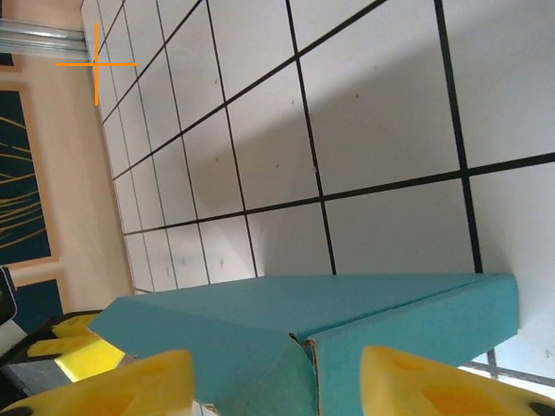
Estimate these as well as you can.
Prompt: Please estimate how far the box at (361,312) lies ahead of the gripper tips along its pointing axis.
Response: approximately 36 mm

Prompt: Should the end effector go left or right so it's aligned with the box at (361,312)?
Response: right

